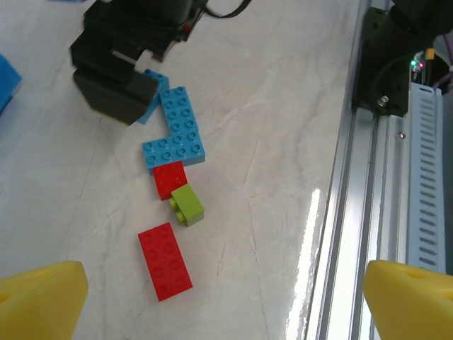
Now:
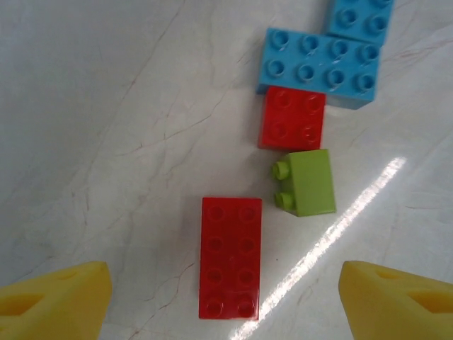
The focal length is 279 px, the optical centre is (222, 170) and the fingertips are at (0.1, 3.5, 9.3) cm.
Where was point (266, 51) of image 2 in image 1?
[144, 153]
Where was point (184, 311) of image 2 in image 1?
[153, 311]
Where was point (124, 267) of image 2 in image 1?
[107, 301]
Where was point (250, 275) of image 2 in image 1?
[177, 262]
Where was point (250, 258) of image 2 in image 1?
[174, 253]
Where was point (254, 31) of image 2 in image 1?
[137, 147]
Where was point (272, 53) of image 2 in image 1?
[147, 153]
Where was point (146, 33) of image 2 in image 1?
[79, 169]
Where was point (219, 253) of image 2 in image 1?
[156, 259]
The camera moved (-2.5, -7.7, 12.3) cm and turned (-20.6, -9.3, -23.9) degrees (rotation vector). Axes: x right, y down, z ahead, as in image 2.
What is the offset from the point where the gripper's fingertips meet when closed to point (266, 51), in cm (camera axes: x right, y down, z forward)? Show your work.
In image 1: (144, 153)
Lens distortion: small
With the camera's turn undone = (144, 153) rotated by (20.6, 9.3, 23.9) degrees = (221, 26)
Parallax in x = 221 - 266 = -45 px
Pixels from centre = 221 - 222 = -1 px
Depth = (focal length * move right - pixels from centre * move ahead) / parallax = (279 * (-2.5) - (-1) * 12.3) / (-45) = (-697.5 - (-12.3)) / (-45) = -685.2 / (-45) = 15.2 cm
Right of the camera = (x - centre x) * depth / focal length = (266 - 222) * 15.2 / 279 = 2.4 cm
Down from the camera = (y - centre y) * depth / focal length = (51 - 170) * 15.2 / 279 = -6.5 cm
From the fingertips = (right, down, depth) - fingertips = (2.4, -6.5, 15.2) - (0.1, 3.5, 9.3) = (2.3, -10.0, 5.9) cm
If I closed now, would that point be between the fingertips? no
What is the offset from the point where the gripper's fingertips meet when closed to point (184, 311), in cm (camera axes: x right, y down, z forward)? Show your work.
In image 1: (153, 311)
Lens distortion: small
With the camera's turn undone = (153, 311) rotated by (20.6, 9.3, 23.9) degrees = (177, 175)
Parallax in y = 175 - 311 = -136 px
Pixels from centre = 175 - 170 = 5 px
Depth = (focal length * move down - pixels from centre * move ahead) / parallax = (279 * (-7.7) - 5 * 12.3) / (-136) = (-2148.3 - 61.5) / (-136) = -2209.8 / (-136) = 16.2 cm
Right of the camera = (x - centre x) * depth / focal length = (184 - 222) * 16.2 / 279 = -2.2 cm
Down from the camera = (y - centre y) * depth / focal length = (311 - 170) * 16.2 / 279 = 8.2 cm
From the fingertips = (right, down, depth) - fingertips = (-2.2, 8.2, 16.2) - (0.1, 3.5, 9.3) = (-2.3, 4.7, 6.9) cm
If I closed now, would that point be between the fingertips? no
